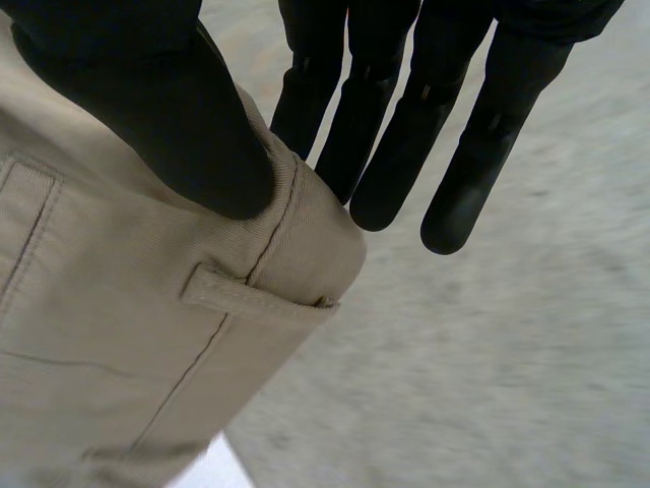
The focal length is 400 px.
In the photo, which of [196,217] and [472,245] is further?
[472,245]

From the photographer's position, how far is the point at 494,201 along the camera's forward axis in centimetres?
55.3

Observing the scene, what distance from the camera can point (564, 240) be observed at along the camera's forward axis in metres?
0.52

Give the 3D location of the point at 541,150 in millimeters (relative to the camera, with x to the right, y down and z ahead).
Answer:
(304, -124, 548)

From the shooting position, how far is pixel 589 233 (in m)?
0.51

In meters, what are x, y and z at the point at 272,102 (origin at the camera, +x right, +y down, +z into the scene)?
(-0.085, -0.243, 0.701)

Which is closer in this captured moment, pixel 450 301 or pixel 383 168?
pixel 383 168

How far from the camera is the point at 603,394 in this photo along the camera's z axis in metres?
0.47

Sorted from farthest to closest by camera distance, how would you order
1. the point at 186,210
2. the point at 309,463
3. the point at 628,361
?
1. the point at 309,463
2. the point at 628,361
3. the point at 186,210

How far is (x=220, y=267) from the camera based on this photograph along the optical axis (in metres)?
0.11

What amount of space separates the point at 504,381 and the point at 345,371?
208mm

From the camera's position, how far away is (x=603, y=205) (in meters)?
0.51

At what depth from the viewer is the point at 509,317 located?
519mm

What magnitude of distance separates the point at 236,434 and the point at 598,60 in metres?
0.75

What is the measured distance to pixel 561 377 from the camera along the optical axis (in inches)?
19.20

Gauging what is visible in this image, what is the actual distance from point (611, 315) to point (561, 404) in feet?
0.41

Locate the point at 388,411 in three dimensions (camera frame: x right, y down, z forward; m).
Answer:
(0.091, 0.231, 0.541)

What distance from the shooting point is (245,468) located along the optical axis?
23.05 inches

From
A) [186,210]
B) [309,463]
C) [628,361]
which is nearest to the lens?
[186,210]

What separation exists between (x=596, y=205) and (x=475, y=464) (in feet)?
1.19

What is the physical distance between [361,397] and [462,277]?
217 mm

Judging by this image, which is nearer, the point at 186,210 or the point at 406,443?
the point at 186,210

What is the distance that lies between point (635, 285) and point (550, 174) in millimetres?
170
